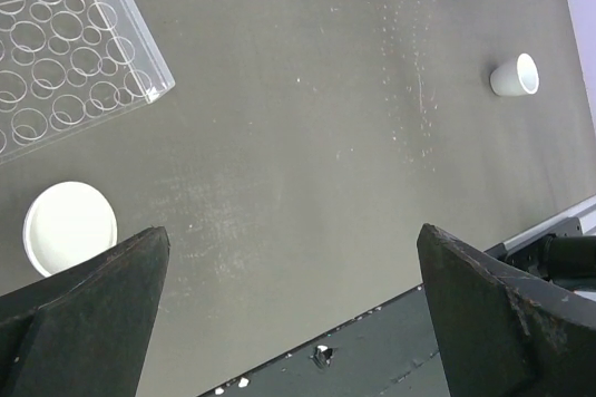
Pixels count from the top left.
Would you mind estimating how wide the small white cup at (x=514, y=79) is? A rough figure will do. about 0.05 meters
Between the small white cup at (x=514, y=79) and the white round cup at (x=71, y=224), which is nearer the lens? the white round cup
